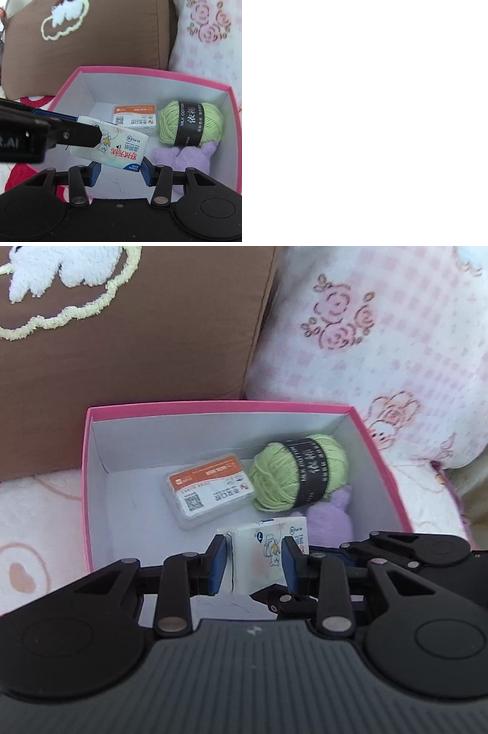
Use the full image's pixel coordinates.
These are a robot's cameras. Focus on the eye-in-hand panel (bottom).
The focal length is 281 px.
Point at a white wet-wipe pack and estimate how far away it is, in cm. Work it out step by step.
Location: (269, 558)
Edges: (265, 521), (271, 584)
Apparent size = √((271 - 265)² + (584 - 521)²) = 63 px
Physical size ≈ 3.8 cm
Distance = focal length × physical size / apparent size = 281 × 3.8 / 63 = 16.9 cm
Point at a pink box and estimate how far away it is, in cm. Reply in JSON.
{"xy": [87, 486], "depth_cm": 17.9}
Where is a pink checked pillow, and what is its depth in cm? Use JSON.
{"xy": [392, 328], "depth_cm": 24.6}
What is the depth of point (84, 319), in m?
0.153
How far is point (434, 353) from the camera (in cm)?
28.0
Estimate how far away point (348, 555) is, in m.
0.191
